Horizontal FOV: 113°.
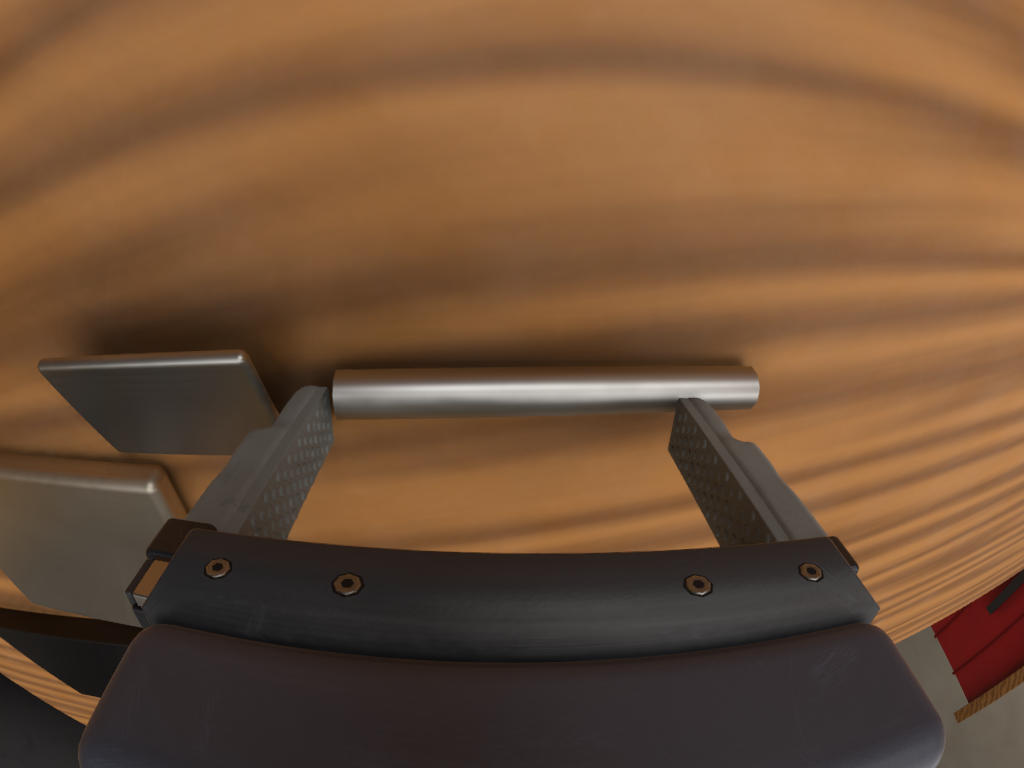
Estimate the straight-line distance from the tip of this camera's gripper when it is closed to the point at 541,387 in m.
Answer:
0.017

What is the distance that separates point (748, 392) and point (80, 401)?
227mm

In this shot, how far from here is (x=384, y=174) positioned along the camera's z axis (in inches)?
4.89

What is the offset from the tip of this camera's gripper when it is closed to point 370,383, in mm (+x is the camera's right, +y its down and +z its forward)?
(-39, -12, -13)

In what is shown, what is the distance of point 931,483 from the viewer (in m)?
0.262

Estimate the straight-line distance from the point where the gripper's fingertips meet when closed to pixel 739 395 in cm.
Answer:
8.0

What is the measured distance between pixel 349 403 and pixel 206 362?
1.74 inches

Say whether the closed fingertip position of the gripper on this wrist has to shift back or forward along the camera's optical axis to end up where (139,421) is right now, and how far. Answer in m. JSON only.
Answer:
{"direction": "back", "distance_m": 0.019}

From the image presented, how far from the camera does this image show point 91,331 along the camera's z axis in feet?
0.448

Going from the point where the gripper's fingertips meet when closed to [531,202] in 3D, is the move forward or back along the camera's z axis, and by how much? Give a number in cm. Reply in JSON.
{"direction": "back", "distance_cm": 3.0}

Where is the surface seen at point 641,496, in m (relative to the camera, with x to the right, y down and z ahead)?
(0.056, 0.049, 0.217)

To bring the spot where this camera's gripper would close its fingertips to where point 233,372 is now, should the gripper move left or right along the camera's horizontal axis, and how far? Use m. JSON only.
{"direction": "left", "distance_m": 0.073}

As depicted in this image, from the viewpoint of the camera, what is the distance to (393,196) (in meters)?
0.128

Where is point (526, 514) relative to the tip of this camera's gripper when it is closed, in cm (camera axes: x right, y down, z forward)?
(0.9, 4.4, 5.1)

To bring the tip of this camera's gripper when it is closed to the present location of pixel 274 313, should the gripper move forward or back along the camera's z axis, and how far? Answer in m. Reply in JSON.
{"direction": "back", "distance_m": 0.019}

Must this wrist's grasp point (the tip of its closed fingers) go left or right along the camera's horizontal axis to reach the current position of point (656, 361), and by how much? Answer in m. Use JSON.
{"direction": "right", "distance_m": 0.052}

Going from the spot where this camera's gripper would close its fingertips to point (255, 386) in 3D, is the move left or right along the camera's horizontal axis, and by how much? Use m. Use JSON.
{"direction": "left", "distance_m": 0.070}

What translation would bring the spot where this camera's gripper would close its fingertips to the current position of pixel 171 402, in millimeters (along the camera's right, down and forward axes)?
(-103, -6, -27)

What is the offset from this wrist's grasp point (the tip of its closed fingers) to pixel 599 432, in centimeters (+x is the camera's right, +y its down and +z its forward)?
(3.5, 0.6, 2.6)
